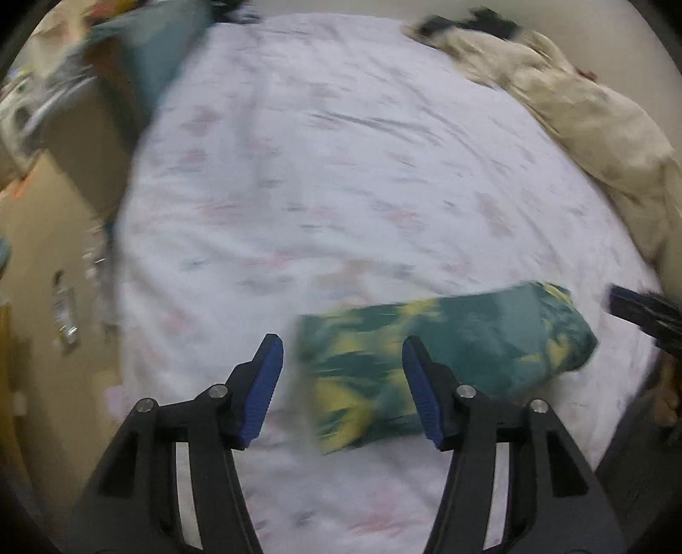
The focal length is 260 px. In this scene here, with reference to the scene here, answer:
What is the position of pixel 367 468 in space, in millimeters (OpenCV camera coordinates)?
(19, 152, 164)

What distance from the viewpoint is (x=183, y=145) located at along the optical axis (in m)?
0.28

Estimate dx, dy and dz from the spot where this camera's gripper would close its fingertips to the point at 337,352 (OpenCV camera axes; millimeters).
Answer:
(-3, 16, 33)

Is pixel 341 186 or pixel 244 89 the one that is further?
pixel 244 89

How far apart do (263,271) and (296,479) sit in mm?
176

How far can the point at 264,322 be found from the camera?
20.5 centimetres

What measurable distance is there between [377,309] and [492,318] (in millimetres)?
95

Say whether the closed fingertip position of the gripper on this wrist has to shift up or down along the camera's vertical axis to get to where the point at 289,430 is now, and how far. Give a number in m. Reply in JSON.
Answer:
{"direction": "down", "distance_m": 0.083}

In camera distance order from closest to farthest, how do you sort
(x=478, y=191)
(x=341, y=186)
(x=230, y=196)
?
(x=230, y=196) < (x=341, y=186) < (x=478, y=191)

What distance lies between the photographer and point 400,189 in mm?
304

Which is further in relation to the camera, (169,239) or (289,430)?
(169,239)

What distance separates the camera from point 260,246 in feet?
0.77

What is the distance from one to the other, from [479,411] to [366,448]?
0.478 feet

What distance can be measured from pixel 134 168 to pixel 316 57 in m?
0.48

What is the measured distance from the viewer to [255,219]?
0.815ft

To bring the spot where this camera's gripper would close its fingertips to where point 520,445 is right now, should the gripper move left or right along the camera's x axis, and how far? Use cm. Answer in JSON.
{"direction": "right", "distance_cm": 5.5}

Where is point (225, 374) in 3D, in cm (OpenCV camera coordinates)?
(-9.0, 7.8, 17.8)

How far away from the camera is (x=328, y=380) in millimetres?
154

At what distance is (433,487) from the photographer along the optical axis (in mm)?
158

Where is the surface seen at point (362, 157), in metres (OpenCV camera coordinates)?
(0.026, -0.152, 0.318)

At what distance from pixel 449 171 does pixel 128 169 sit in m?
0.46

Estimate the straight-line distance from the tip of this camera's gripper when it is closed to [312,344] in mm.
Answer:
49

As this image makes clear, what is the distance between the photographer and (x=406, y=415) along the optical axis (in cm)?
14.1

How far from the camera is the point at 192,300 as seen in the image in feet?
0.64

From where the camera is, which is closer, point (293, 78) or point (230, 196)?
point (230, 196)

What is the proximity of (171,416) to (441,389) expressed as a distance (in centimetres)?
8.9

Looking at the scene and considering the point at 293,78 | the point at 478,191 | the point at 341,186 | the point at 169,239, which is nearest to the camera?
the point at 169,239
